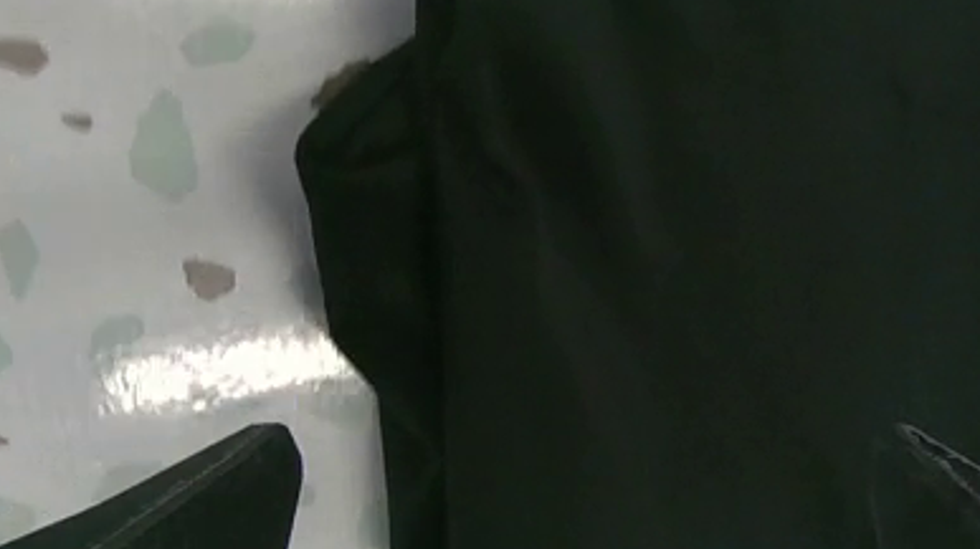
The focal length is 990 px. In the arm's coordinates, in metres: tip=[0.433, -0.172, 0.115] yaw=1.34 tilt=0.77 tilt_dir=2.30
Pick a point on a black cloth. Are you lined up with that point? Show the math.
Black cloth: at (705, 191)
Spot straight below the gripper: (421, 325)
Offset right in the image: about 0.070 m
Offset up in the image: about 0.025 m
Image right, in the arm's axes = (cos(yaw), sin(yaw)) = (cos(1.34), sin(1.34)) = (0.229, 0.973)
Image up, in the arm's axes = (-sin(yaw), cos(yaw)) = (-0.973, 0.229)
Move = offset right * image right + offset up * image up = 0.070 * (0.229, 0.973) + 0.025 * (-0.973, 0.229) = (-0.008, 0.074) m
Goal = tip + move = (0.433, -0.172) + (-0.008, 0.074) = (0.425, -0.098) m
Distance to move = sqrt((-0.008)^2 + 0.074^2) = 0.074 m
Lined up (within 0.02 m)? 0.074 >= 0.02, so no
